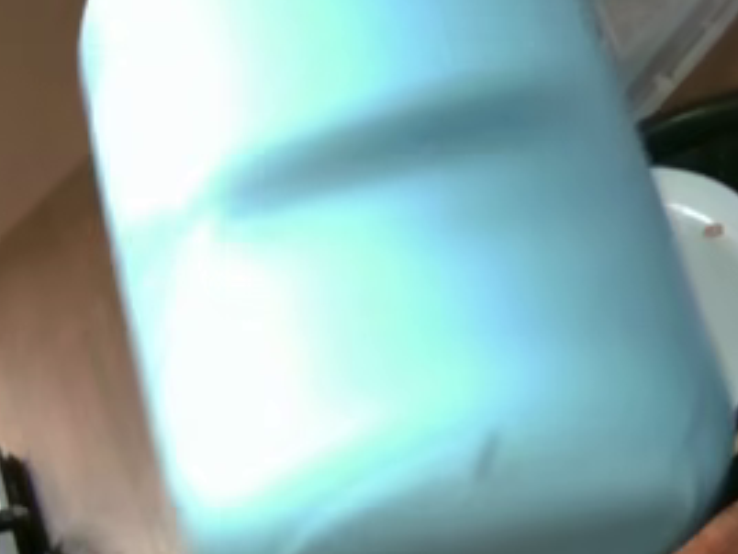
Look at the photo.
<question>Of the two, point <100, 230> and point <45, 423>, which is closest to the camera?</question>
<answer>Point <45, 423></answer>
<question>How much distance lies between point <100, 230> and point <290, 260>, point to point? Round it.</question>
<answer>Roughly 75 cm</answer>
<question>Depth reading at point <441, 81>? Round it.</question>
<answer>Roughly 12 cm</answer>
